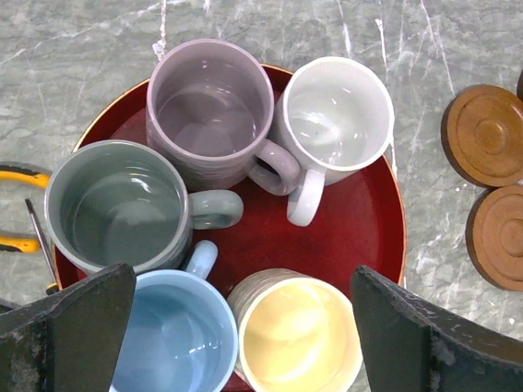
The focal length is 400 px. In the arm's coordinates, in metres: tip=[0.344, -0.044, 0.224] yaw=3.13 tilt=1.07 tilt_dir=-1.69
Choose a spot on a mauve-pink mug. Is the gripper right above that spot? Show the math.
Mauve-pink mug: at (209, 105)
Spot straight below the gripper: (212, 279)
Gap right in the picture ≈ -0.002 m
Gap up in the picture ≈ 0.156 m
Picture right, in the arm's axes = (cos(yaw), sin(yaw)) = (cos(3.13), sin(3.13)) = (-1.000, 0.012)
Picture up, in the arm's axes = (-sin(yaw), cos(yaw)) = (-0.012, -1.000)
Move = gap right × picture right + gap up × picture up = -0.002 × (-1.000, 0.012) + 0.156 × (-0.012, -1.000) = (0.000, -0.156) m
Goal = tip + move = (0.344, -0.044) + (0.000, -0.156) = (0.344, -0.200) m
Distance to move = √(0.000² + (-0.156)²) = 0.156 m
Lined up (within 0.02 m)? 0.156 ≥ 0.02, so no
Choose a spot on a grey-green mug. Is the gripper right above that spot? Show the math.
Grey-green mug: at (115, 208)
Spot straight below the gripper: (212, 279)
Gap right in the picture ≈ -0.077 m
Gap up in the picture ≈ 0.060 m
Picture right, in the arm's axes = (cos(yaw), sin(yaw)) = (cos(3.13), sin(3.13)) = (-1.000, 0.012)
Picture up, in the arm's axes = (-sin(yaw), cos(yaw)) = (-0.012, -1.000)
Move = gap right × picture right + gap up × picture up = -0.077 × (-1.000, 0.012) + 0.060 × (-0.012, -1.000) = (0.076, -0.061) m
Goal = tip + move = (0.344, -0.044) + (0.076, -0.061) = (0.420, -0.105) m
Distance to move = √(0.076² + (-0.061)²) = 0.097 m
Lined up (within 0.02 m)? 0.097 ≥ 0.02, so no
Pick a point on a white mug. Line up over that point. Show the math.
White mug: at (336, 111)
Spot straight below the gripper: (212, 279)
Gap right in the picture ≈ 0.106 m
Gap up in the picture ≈ 0.146 m
Picture right, in the arm's axes = (cos(yaw), sin(yaw)) = (cos(3.13), sin(3.13)) = (-1.000, 0.012)
Picture up, in the arm's axes = (-sin(yaw), cos(yaw)) = (-0.012, -1.000)
Move = gap right × picture right + gap up × picture up = 0.106 × (-1.000, 0.012) + 0.146 × (-0.012, -1.000) = (-0.108, -0.145) m
Goal = tip + move = (0.344, -0.044) + (-0.108, -0.145) = (0.236, -0.189) m
Distance to move = √((-0.108)² + (-0.145)²) = 0.181 m
Lined up before the move (within 0.02 m)? 0.181 ≥ 0.02, so no
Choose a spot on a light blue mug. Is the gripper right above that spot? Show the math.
Light blue mug: at (165, 346)
Spot straight below the gripper: (212, 279)
Gap right in the picture ≈ -0.030 m
Gap up in the picture ≈ -0.053 m
Picture right, in the arm's axes = (cos(yaw), sin(yaw)) = (cos(3.13), sin(3.13)) = (-1.000, 0.012)
Picture up, in the arm's axes = (-sin(yaw), cos(yaw)) = (-0.012, -1.000)
Move = gap right × picture right + gap up × picture up = -0.030 × (-1.000, 0.012) + (-0.053) × (-0.012, -1.000) = (0.031, 0.053) m
Goal = tip + move = (0.344, -0.044) + (0.031, 0.053) = (0.375, 0.009) m
Distance to move = √(0.031² + 0.053²) = 0.061 m
Lined up (within 0.02 m)? 0.061 ≥ 0.02, so no
